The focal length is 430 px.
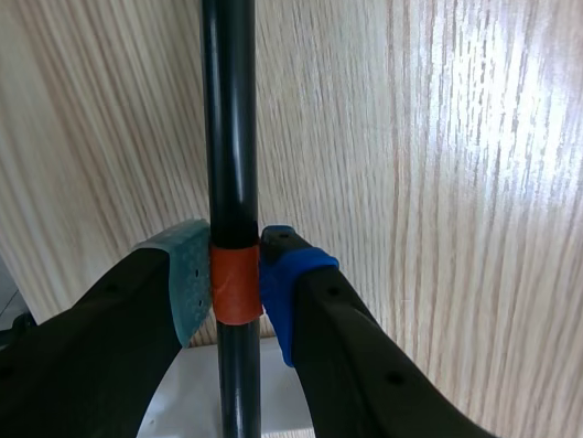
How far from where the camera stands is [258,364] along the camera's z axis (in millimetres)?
117

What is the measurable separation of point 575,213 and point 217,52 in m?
0.118

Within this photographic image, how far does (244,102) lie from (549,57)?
0.082 m

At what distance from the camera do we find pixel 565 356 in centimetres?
16.1

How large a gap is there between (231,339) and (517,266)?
9.6 cm

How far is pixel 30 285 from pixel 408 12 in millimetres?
138

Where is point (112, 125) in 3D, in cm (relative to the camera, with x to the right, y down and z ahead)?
(-4.8, -2.5, 11.5)

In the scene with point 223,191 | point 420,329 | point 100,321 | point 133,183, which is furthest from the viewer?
point 420,329

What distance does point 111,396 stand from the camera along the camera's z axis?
0.074 metres

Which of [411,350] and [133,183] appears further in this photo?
[411,350]

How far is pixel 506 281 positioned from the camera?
144mm

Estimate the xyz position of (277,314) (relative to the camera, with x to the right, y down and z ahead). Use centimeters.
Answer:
(-0.4, 2.3, 10.5)

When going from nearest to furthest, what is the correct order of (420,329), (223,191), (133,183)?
(223,191)
(133,183)
(420,329)

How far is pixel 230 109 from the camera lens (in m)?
0.089

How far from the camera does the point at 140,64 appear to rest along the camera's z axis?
10.9 cm

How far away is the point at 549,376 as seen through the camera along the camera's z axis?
165 millimetres

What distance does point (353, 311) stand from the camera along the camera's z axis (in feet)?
0.269

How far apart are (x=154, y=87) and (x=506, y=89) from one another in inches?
3.66

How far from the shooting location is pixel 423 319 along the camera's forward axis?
0.494ft

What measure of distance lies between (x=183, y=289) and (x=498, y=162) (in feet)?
0.311

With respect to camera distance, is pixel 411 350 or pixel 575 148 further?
pixel 411 350

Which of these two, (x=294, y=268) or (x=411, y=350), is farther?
(x=411, y=350)

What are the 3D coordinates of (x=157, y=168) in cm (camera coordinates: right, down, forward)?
(-3.8, -1.4, 12.1)
